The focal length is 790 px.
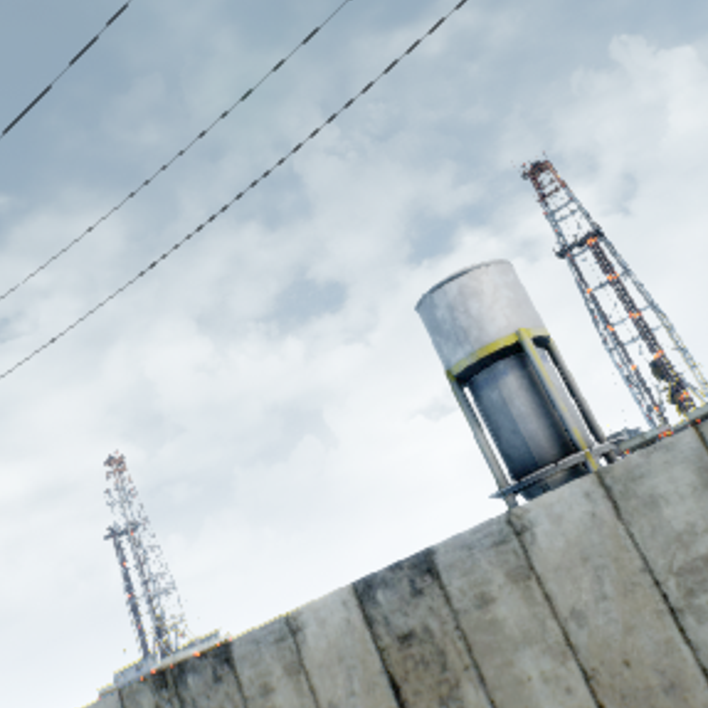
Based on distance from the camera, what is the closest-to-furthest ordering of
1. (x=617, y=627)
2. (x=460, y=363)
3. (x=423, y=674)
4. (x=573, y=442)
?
(x=617, y=627), (x=423, y=674), (x=573, y=442), (x=460, y=363)

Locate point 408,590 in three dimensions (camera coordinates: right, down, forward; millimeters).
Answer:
(673, 2970, 10581)

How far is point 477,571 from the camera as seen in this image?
10.1 meters

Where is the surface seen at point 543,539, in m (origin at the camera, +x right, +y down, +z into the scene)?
(2.21, 2.11, 9.67)

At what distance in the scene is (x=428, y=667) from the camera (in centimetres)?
1041

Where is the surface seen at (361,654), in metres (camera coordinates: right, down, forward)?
(0.07, 3.88, 10.91)

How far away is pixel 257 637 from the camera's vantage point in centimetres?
1181

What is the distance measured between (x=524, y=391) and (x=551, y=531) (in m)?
19.3

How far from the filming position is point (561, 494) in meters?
9.57

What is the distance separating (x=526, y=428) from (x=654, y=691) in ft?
64.1

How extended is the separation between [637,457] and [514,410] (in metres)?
19.6

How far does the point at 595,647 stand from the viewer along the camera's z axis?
9339 mm

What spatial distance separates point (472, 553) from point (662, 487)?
245cm

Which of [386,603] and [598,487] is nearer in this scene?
[598,487]

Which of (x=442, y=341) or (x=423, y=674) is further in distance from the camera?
(x=442, y=341)

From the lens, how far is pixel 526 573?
9771 millimetres

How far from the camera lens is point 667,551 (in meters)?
8.96

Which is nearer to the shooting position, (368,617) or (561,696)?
(561,696)

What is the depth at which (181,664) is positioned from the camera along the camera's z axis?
12559mm

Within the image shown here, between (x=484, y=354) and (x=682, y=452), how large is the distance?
19.8 meters

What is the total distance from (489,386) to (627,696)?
20.2 m

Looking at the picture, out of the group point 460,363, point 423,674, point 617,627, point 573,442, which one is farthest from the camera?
point 460,363

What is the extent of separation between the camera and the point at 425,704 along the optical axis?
10.4 meters
